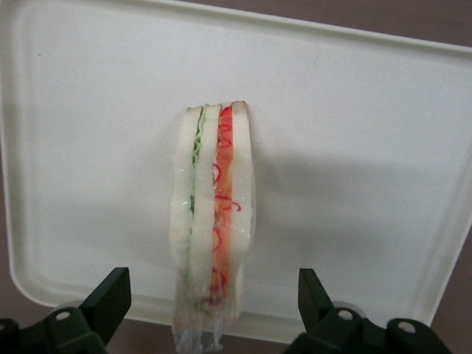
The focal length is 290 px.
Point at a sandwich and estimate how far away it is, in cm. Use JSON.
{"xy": [213, 220], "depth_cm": 16.6}
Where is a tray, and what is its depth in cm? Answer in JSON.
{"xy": [355, 147], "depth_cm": 22.5}
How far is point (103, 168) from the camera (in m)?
0.238
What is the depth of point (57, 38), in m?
0.213
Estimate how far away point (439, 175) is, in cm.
22.9
